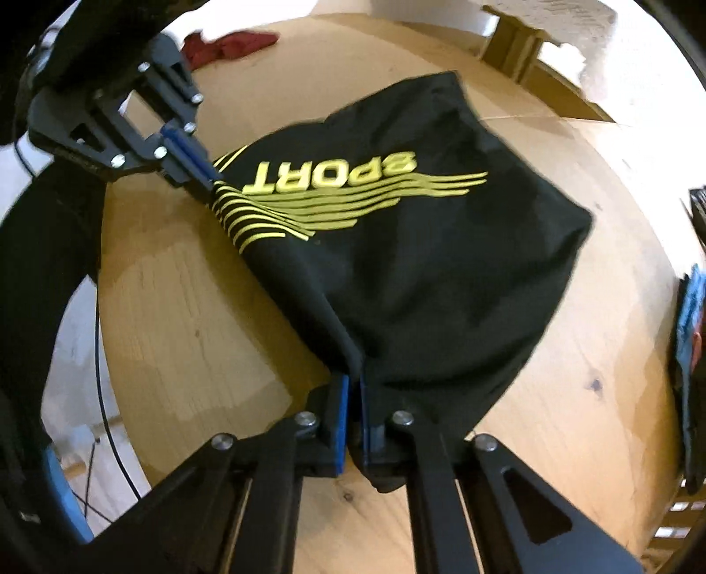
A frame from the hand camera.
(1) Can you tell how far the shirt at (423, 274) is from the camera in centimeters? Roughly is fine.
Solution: 14
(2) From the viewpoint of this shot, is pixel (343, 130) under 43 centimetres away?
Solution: yes
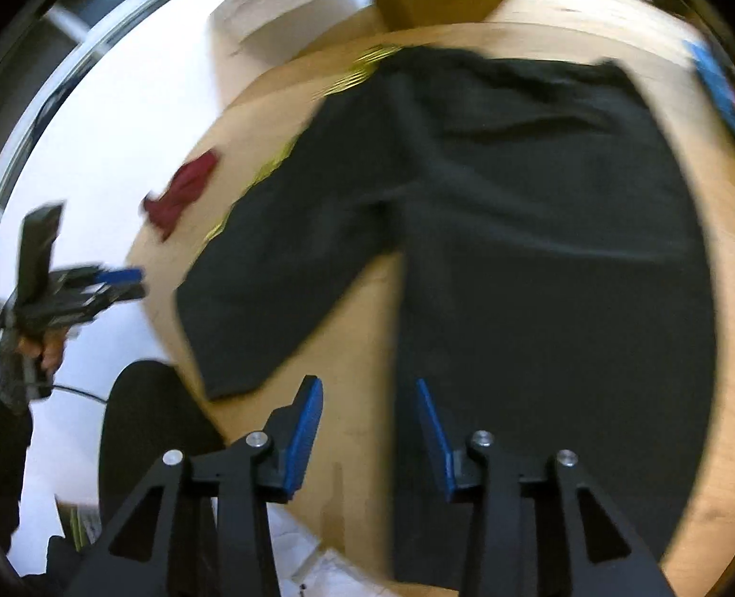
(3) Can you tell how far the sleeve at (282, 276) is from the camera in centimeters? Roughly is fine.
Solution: 25
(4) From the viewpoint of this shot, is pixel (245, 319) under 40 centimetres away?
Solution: yes
